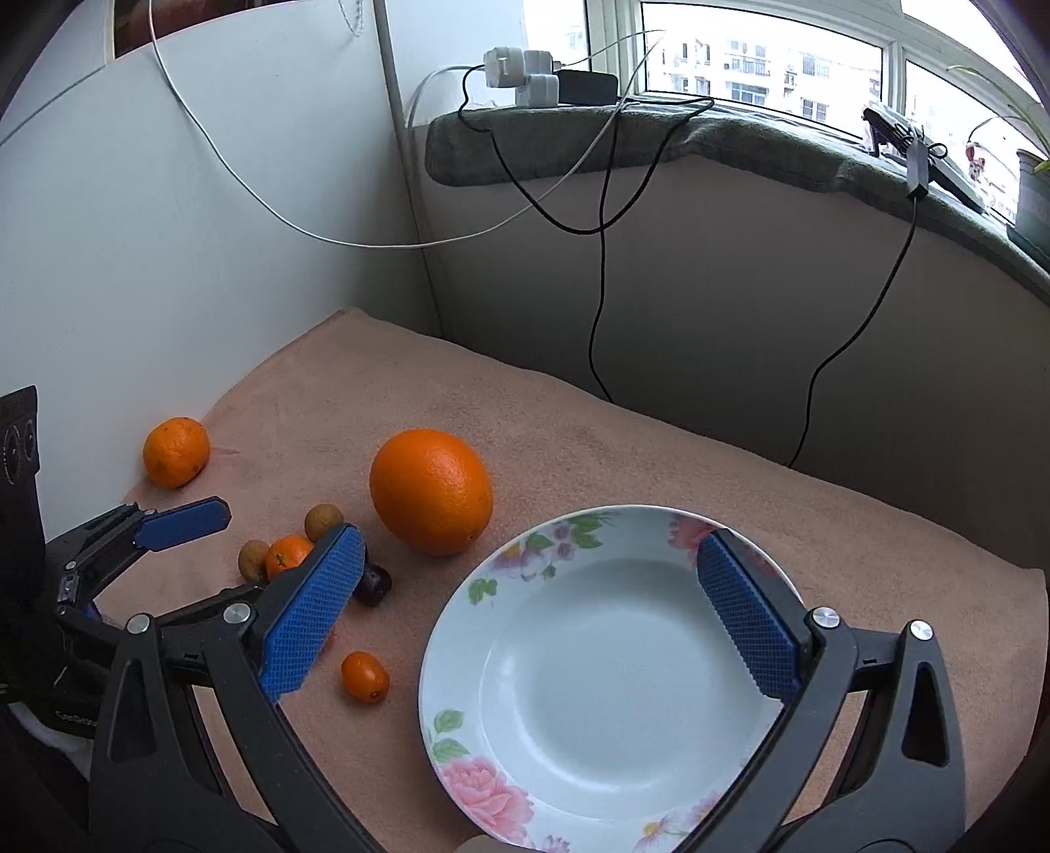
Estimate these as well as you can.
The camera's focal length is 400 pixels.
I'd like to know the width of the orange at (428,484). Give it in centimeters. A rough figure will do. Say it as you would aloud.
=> Seven centimetres.
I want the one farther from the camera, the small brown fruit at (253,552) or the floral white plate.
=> The small brown fruit.
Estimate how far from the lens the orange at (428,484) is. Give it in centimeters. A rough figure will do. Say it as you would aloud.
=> Nineteen centimetres.
